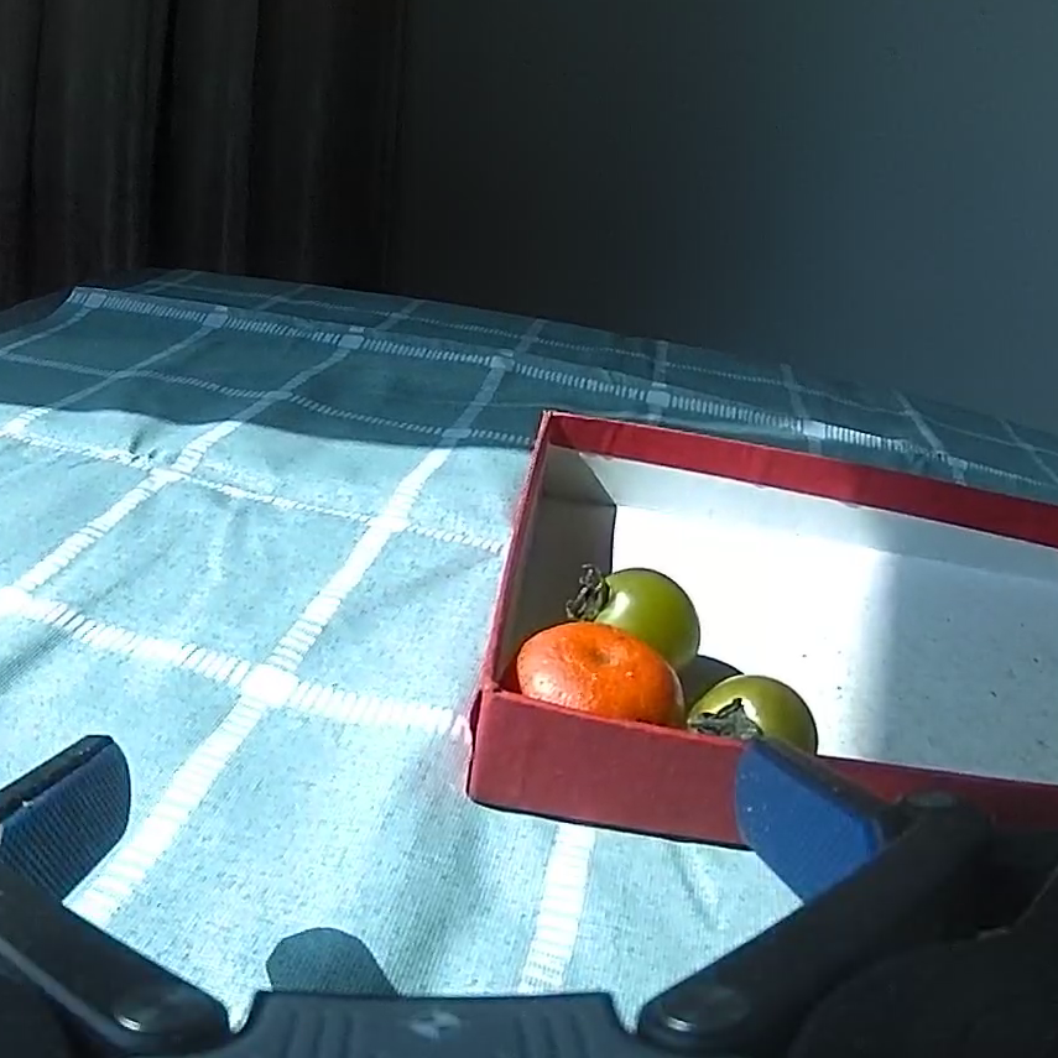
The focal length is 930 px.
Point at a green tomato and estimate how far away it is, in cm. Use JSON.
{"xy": [641, 603], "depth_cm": 24.3}
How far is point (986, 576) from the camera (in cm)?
34.1
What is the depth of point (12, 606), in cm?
26.0
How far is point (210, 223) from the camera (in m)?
0.998
